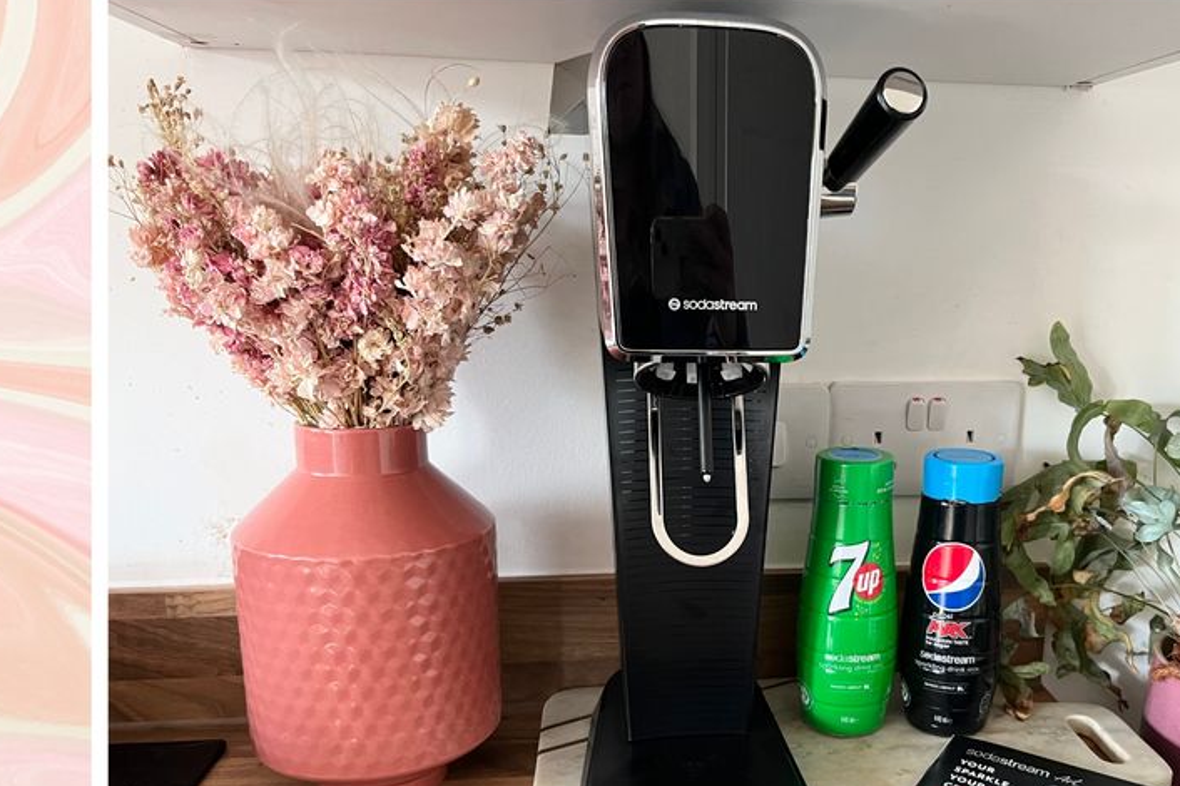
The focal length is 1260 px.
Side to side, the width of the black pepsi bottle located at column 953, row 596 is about 5.8 cm.
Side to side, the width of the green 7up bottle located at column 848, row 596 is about 5.9 cm.
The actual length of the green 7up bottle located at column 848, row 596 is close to 17.7 cm.
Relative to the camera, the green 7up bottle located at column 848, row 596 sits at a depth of 76.4 cm.
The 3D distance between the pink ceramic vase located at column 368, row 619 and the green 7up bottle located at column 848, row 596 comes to 27.7 cm.
